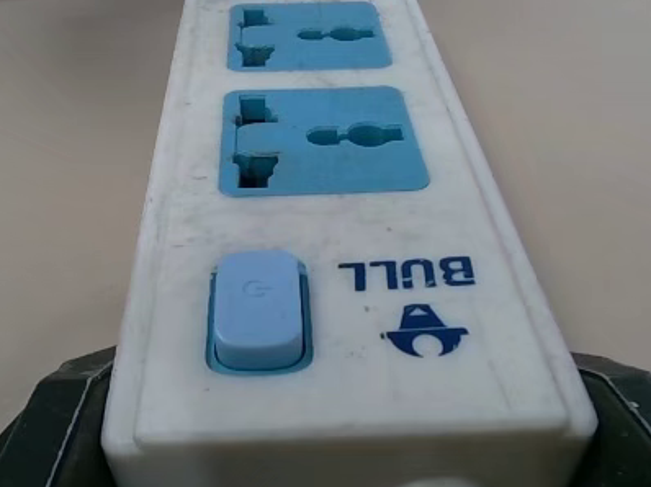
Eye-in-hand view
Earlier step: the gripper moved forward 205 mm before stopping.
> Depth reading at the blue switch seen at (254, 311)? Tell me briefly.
The blue switch seen at (254, 311) has a depth from the camera of 7.5 cm.
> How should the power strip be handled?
Grip its casing, keep sockets dry
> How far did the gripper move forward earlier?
205 mm
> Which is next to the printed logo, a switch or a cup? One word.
Switch
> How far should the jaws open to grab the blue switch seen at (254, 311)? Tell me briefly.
In reality, the blue switch seen at (254, 311) is 1.0 cm wide.
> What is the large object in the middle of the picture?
It is a white power strip with blue sockets.
